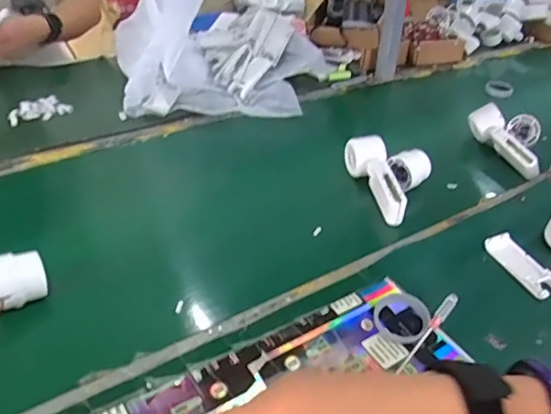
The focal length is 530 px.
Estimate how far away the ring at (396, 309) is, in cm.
56.5
